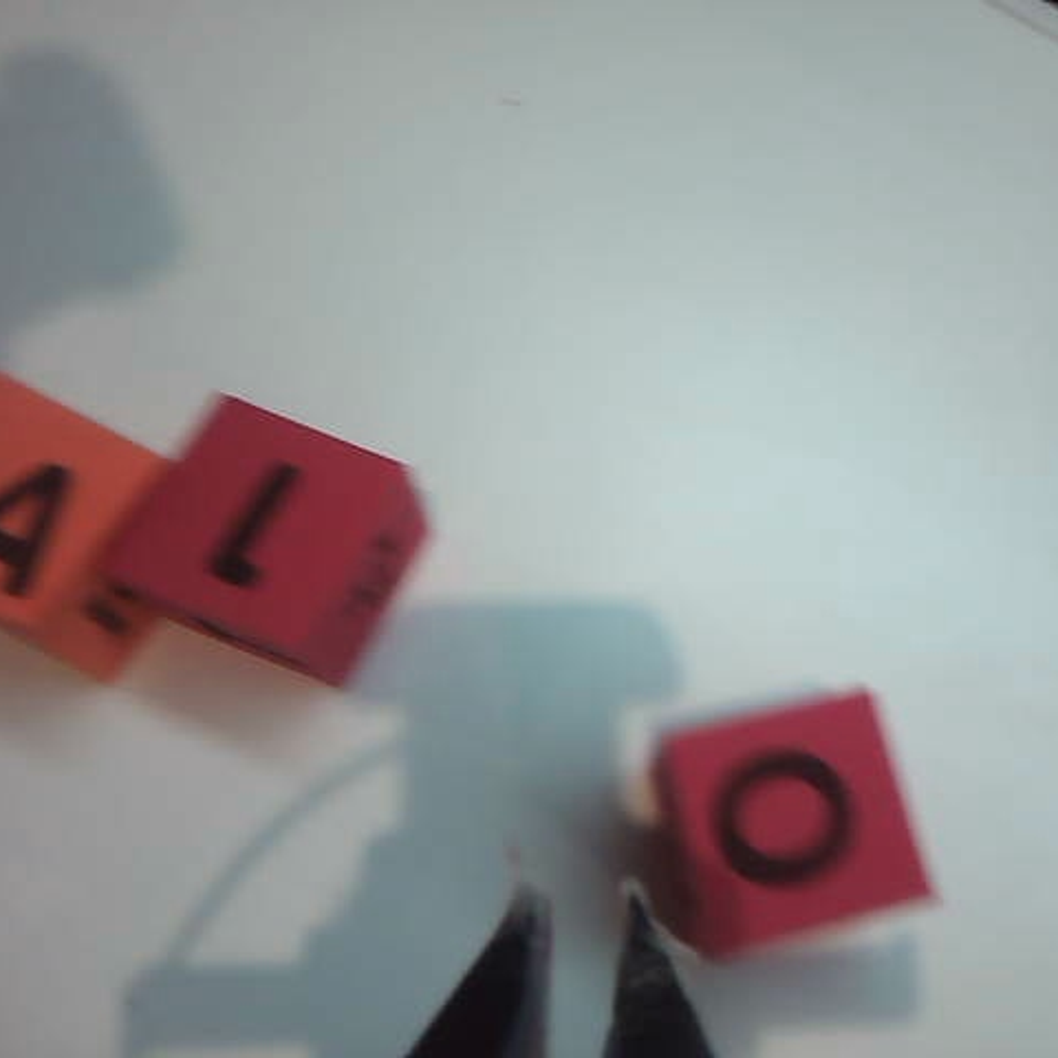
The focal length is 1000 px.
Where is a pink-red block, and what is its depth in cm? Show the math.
Pixel: (790, 838)
Opposite edges: (674, 852), (898, 785)
Size in pixels = sqrt((898 - 674)**2 + (852 - 785)**2) = 234 px
Physical size ~ 5.2 cm
Depth = focal length * physical size / size in pixels = 1000 * 5.2 / 234 = 22.2 cm
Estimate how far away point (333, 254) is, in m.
0.315
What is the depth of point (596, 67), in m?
0.352
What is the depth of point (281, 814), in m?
0.257
